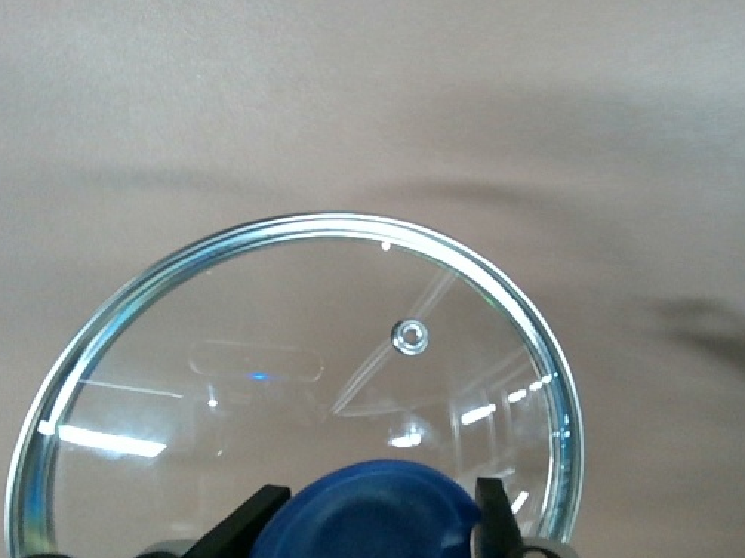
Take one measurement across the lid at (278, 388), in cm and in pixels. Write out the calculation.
Actual size ~ 17.7 cm
Edge pixels: (31, 407), (567, 367)
Size in pixels = sqrt((567 - 31)**2 + (407 - 367)**2) = 537 px
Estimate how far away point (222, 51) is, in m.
0.28
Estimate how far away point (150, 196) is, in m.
0.30
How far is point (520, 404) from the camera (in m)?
0.24
